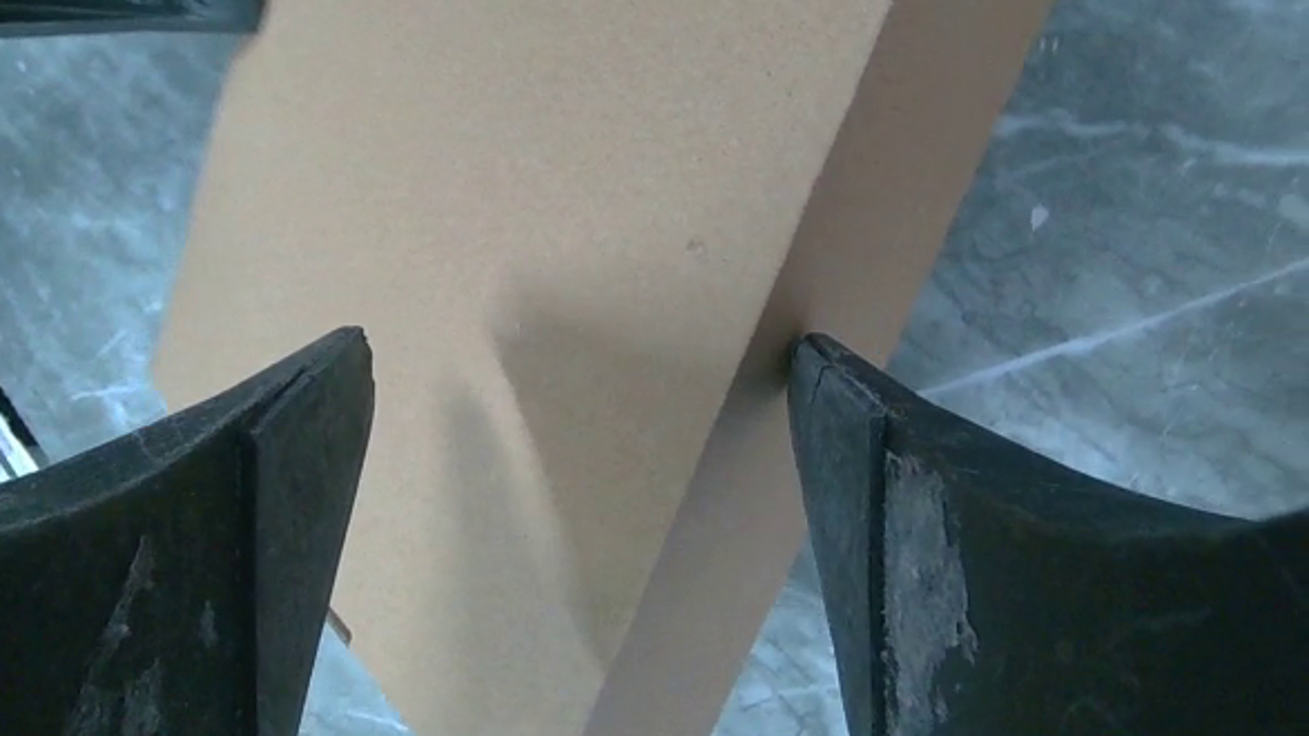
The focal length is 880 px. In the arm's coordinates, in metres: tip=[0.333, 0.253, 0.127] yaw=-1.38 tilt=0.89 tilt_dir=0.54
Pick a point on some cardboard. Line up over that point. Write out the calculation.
Cardboard: at (656, 7)
Going straight down, the gripper lands at: (600, 337)
Offset right in the picture ≈ 0.009 m
Offset up in the picture ≈ 0.056 m
Picture right, in the arm's axes = (cos(yaw), sin(yaw)) = (cos(-1.38), sin(-1.38)) = (0.190, -0.982)
Picture up, in the arm's axes = (-sin(yaw), cos(yaw)) = (0.982, 0.190)
Move = offset right × picture right + offset up × picture up = 0.009 × (0.190, -0.982) + 0.056 × (0.982, 0.190) = (0.057, 0.002) m
Target = tip + move = (0.333, 0.253) + (0.057, 0.002) = (0.390, 0.255) m
Distance to move = √(0.057² + 0.002²) = 0.057 m
Lined up to begin with (within 0.02 m)? 0.057 ≥ 0.02, so no
